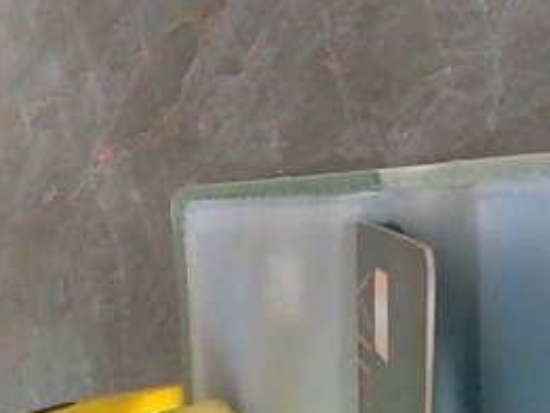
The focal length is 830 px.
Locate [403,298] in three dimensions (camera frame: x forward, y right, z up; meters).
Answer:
(0.104, 0.016, -0.012)

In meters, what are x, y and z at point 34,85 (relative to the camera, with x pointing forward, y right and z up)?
(0.266, -0.070, 0.035)

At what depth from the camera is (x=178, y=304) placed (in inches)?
7.46

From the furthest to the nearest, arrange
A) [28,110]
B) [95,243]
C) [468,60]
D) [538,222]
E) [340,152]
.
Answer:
[28,110] → [95,243] → [340,152] → [468,60] → [538,222]

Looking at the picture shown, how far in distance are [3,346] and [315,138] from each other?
0.20 metres

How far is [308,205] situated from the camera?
13.9 cm

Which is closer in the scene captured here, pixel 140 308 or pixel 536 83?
pixel 536 83

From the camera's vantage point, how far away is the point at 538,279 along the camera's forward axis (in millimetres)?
95

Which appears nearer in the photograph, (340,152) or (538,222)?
(538,222)

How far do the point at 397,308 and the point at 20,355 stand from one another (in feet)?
0.70

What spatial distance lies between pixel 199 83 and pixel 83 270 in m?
0.08

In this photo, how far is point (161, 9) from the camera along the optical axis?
194 mm

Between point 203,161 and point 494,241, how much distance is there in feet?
0.30

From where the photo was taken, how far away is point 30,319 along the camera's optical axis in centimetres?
28.2

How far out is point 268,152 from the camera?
0.16 m

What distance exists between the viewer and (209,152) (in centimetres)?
17.9

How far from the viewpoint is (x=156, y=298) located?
20.3cm

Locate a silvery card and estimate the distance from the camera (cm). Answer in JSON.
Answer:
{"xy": [399, 390], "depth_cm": 10.6}
